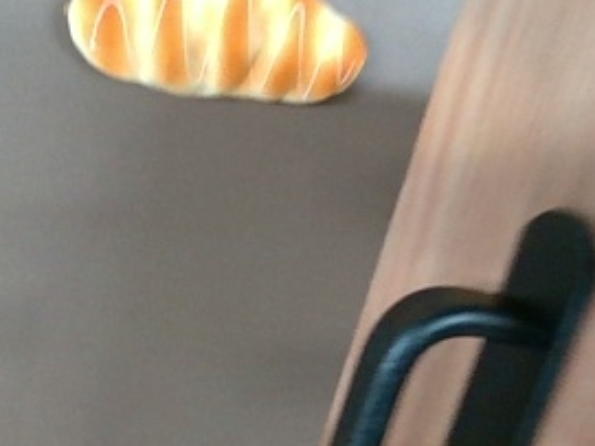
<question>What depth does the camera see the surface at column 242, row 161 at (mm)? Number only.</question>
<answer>423</answer>
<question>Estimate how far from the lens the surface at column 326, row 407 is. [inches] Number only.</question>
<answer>18.4</answer>
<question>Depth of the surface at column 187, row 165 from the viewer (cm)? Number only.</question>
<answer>41.7</answer>
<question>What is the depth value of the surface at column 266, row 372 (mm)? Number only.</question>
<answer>454</answer>
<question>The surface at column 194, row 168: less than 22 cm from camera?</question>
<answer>no</answer>
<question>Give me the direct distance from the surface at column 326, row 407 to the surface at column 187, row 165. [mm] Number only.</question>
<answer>155</answer>
